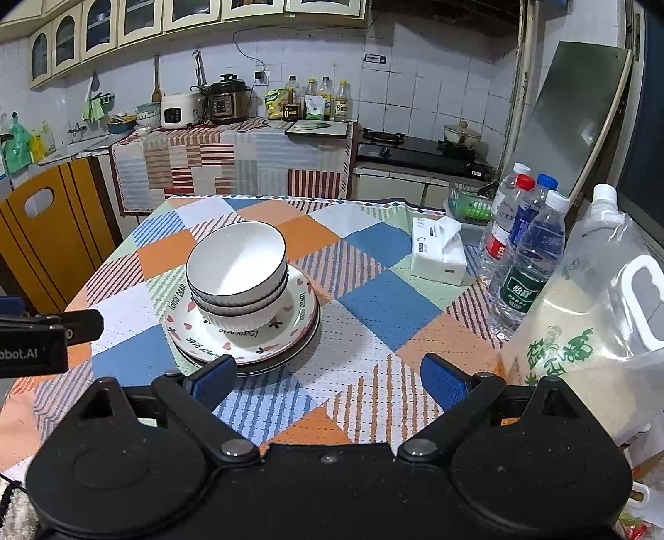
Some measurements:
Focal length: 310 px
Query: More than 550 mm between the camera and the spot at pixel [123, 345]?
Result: no
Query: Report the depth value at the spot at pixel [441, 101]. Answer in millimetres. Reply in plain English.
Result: The camera depth at the spot at pixel [441, 101] is 1464 mm.
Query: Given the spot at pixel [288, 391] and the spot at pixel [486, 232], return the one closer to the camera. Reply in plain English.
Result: Of the spot at pixel [288, 391] and the spot at pixel [486, 232], the shallower in depth is the spot at pixel [288, 391].
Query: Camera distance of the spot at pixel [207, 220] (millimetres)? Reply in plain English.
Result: From where the picture was taken, the spot at pixel [207, 220] is about 653 mm away.
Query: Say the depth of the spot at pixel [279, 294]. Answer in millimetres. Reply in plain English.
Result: The spot at pixel [279, 294] sits 348 mm from the camera.
